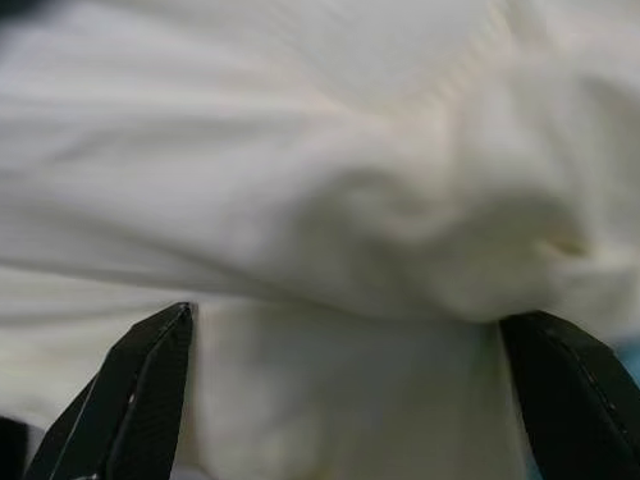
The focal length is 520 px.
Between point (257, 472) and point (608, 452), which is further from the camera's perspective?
point (257, 472)

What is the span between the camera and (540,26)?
0.315 feet

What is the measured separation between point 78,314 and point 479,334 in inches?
3.37

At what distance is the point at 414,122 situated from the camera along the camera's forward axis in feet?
0.302

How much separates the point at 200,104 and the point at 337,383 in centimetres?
6.3

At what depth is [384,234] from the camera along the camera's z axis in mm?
86

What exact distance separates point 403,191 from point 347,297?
0.024 metres

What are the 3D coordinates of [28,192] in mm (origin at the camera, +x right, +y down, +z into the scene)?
(-59, -10, 103)

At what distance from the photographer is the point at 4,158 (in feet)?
0.330

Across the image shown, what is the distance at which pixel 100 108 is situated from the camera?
9.7cm

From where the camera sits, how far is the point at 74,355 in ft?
0.362

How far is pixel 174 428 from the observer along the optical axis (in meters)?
0.090

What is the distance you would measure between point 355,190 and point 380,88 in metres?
0.024

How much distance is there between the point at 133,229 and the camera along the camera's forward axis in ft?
0.332

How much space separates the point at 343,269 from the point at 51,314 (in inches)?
2.62

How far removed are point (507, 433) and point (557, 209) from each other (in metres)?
0.047

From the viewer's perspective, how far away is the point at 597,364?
83 mm

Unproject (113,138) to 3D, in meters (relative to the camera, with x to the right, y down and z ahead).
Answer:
(-0.040, -0.019, 0.098)

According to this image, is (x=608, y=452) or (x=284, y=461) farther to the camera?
(x=284, y=461)

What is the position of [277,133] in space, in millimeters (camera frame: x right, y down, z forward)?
(-8, -19, 93)
